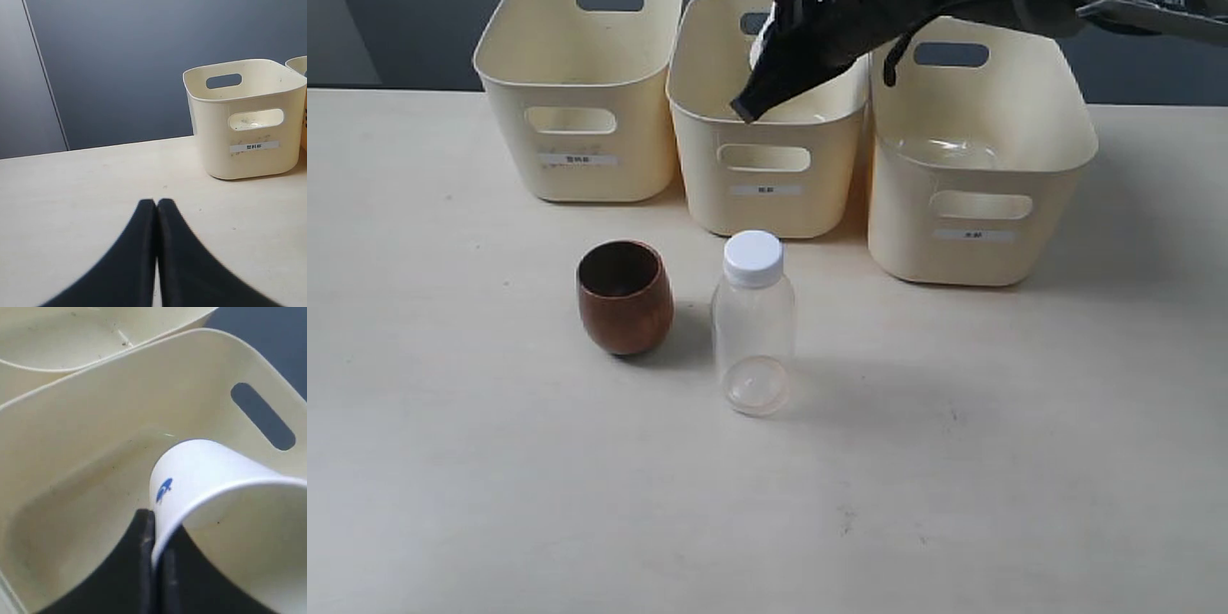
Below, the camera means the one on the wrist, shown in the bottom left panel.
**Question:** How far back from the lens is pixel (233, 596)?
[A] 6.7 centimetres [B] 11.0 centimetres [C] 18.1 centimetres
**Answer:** A

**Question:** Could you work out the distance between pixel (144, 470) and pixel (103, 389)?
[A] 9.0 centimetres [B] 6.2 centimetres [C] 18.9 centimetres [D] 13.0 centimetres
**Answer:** D

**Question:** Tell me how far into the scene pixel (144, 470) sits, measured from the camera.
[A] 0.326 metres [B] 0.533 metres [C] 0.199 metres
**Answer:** A

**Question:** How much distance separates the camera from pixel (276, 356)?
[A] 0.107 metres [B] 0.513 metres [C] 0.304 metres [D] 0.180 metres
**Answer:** B

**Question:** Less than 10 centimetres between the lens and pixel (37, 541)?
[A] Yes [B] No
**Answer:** B

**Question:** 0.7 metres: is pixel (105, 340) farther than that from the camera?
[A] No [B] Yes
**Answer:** A

